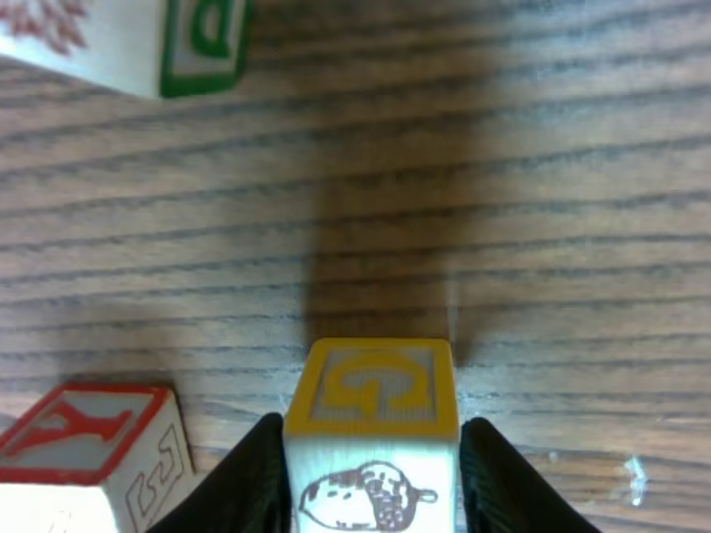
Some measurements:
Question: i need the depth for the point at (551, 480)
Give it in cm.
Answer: 11.7

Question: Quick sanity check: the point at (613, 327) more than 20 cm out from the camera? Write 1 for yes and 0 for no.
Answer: 0

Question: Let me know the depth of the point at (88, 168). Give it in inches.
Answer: 3.9

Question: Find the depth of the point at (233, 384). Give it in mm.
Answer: 116

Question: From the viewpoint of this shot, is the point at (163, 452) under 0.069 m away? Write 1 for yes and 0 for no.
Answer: 0

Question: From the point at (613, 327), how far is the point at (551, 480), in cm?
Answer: 4.5

